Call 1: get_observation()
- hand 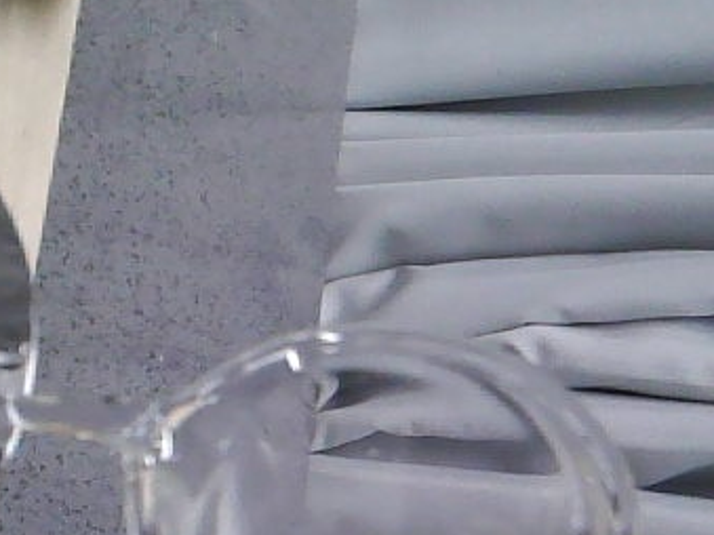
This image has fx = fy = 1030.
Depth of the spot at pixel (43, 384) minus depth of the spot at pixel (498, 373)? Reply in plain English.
How much farther the spot at pixel (43, 384) is than the spot at pixel (498, 373) from the camera: 26.6 centimeters.
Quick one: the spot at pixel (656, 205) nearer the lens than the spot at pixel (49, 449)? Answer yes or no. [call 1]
no
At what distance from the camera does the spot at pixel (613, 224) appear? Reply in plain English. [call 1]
The spot at pixel (613, 224) appears at a camera distance of 62.0 centimeters.
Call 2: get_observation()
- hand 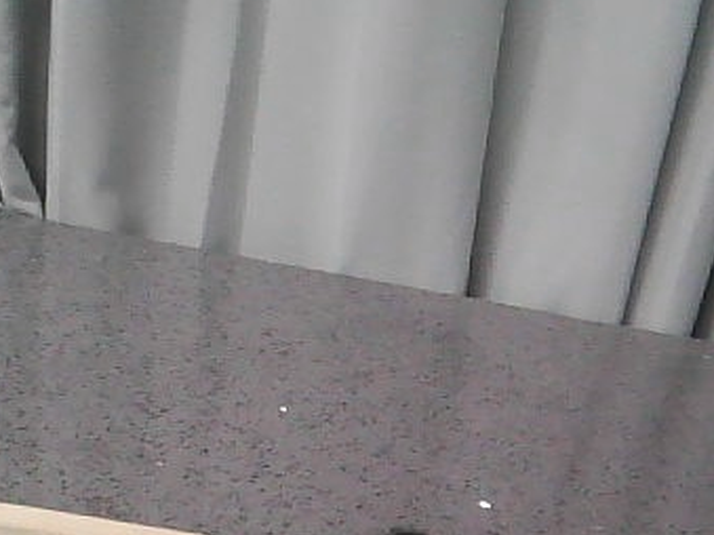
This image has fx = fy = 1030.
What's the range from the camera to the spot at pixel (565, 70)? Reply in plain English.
From the viewpoint of this photo, the spot at pixel (565, 70) is 65.2 centimeters away.
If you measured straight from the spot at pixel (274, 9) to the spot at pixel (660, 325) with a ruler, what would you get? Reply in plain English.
The spot at pixel (274, 9) and the spot at pixel (660, 325) are 33.3 centimeters apart.
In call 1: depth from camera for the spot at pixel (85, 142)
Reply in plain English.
In camera coordinates, the spot at pixel (85, 142) has a depth of 39.9 centimeters.
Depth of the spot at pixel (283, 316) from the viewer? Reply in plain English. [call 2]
The spot at pixel (283, 316) lies at roughly 63.0 centimeters from the camera.
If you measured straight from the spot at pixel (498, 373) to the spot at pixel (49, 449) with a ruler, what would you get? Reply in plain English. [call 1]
The segment joining the spot at pixel (498, 373) and the spot at pixel (49, 449) has a length of 30.3 centimeters.
